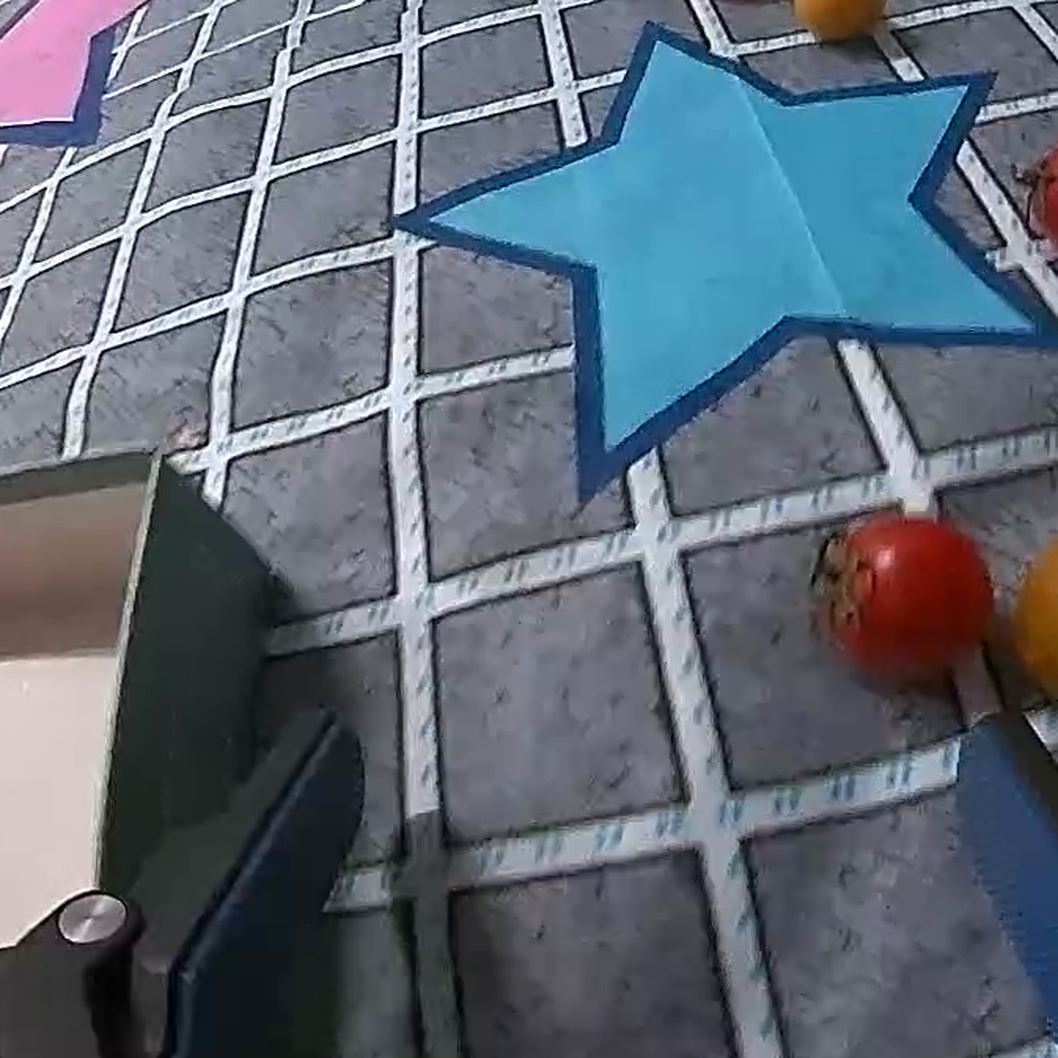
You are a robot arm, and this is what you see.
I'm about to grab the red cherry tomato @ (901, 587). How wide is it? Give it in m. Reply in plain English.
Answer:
Edge to edge, the red cherry tomato @ (901, 587) spans 0.02 m.
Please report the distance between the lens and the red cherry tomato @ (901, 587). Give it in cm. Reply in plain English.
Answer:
The camera is separated from the red cherry tomato @ (901, 587) by 12 cm.
